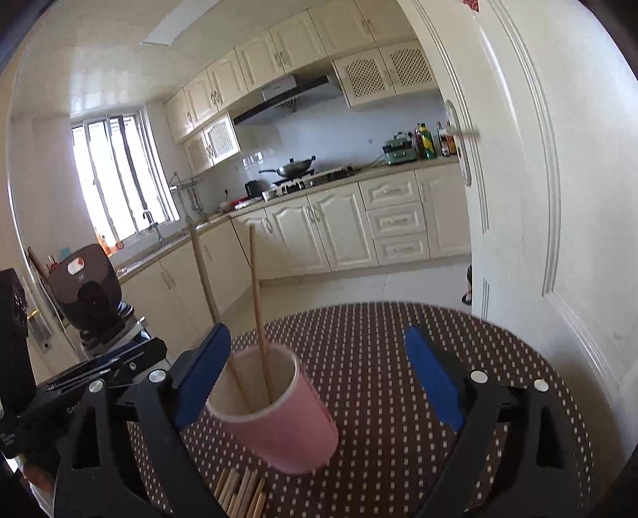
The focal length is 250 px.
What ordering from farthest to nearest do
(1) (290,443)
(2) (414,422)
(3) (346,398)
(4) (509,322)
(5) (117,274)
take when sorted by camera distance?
(5) (117,274) > (4) (509,322) > (3) (346,398) > (2) (414,422) > (1) (290,443)

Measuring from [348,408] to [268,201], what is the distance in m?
1.844

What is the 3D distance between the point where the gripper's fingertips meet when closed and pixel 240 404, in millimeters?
121

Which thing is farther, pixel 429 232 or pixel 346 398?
pixel 429 232

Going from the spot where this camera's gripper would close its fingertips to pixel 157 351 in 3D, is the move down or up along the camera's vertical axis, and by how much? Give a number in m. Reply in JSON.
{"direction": "down", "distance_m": 0.033}

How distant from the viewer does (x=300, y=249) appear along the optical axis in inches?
78.73

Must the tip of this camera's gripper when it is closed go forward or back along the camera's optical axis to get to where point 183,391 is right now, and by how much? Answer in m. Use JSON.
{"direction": "back", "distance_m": 0.066}

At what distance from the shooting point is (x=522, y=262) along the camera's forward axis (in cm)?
36.2

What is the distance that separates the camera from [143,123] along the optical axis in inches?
70.05

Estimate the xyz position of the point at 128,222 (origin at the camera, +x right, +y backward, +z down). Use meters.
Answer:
(-1.708, -1.718, -0.347)

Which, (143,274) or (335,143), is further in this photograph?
(335,143)

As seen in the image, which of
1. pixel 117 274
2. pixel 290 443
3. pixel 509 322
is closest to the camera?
pixel 290 443

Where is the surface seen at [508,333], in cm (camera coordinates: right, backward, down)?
(22.7, -22.2, 8.8)

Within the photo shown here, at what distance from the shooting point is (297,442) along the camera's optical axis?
145mm

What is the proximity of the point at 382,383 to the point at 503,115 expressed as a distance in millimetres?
466

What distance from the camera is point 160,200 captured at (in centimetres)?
203.0

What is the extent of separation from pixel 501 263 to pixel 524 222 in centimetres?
17.9

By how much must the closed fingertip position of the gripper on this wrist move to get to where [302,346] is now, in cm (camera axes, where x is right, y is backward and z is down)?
(-2.5, -21.5, 8.9)

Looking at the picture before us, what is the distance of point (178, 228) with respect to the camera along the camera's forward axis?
213.9cm

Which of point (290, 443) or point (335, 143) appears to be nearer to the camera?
point (290, 443)

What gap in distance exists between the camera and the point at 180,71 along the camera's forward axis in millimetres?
1488

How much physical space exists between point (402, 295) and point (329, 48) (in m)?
1.848

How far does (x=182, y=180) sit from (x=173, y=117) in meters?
0.734

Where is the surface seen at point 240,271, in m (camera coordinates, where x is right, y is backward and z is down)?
(-0.696, -2.120, 0.092)

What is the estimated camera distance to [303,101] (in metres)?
1.689

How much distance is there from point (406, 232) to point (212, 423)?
163.8cm

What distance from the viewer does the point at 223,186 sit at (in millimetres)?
2570
